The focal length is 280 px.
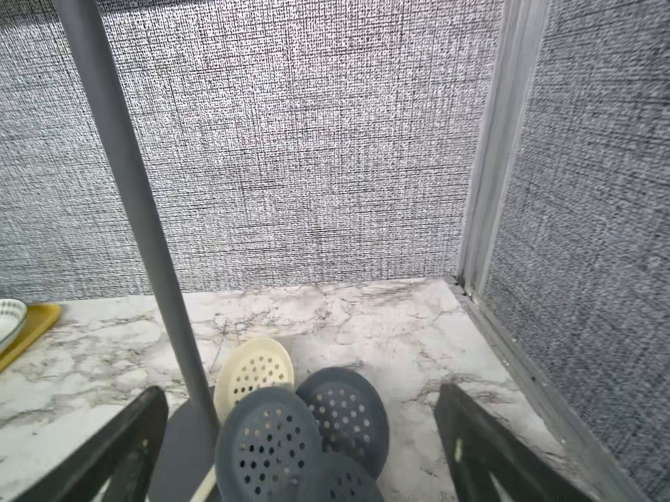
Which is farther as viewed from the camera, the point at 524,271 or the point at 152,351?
the point at 524,271

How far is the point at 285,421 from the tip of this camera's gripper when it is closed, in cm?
20.7

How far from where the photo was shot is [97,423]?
1.056 feet

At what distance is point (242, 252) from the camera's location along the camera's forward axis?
504 millimetres

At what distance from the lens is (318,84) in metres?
0.395

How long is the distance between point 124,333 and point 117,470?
0.490 meters

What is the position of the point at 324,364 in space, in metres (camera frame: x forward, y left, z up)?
(0.398, 0.018, -0.148)

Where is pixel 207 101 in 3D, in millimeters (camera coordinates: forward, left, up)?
(396, 192, 210)

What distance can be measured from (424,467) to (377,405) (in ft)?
0.234

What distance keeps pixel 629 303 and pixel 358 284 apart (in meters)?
0.334

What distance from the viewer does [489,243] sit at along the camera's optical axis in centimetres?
48.2

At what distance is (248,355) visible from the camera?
354 mm

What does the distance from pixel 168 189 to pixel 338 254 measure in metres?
0.315

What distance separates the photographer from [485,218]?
46.8 cm

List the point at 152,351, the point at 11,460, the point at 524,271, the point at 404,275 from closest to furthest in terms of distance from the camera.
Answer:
the point at 11,460 < the point at 152,351 < the point at 524,271 < the point at 404,275

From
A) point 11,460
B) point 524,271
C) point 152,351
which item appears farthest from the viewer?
point 524,271

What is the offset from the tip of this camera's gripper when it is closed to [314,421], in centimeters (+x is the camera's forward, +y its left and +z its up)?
(17.8, 1.0, -10.5)

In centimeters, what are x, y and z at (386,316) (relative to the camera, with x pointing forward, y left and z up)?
(47.2, -7.9, -9.8)

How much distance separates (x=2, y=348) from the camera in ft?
1.259

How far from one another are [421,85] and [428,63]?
26 millimetres

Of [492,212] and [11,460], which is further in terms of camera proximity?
[492,212]

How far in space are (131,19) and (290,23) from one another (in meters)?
0.224

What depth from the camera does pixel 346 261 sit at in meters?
0.523

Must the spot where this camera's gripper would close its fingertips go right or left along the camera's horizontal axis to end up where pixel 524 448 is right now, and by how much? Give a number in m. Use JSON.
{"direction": "right", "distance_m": 0.055}

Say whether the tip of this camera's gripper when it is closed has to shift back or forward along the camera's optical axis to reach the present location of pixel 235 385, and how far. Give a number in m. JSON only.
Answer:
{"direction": "forward", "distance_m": 0.237}

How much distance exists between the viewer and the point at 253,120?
1.348 feet
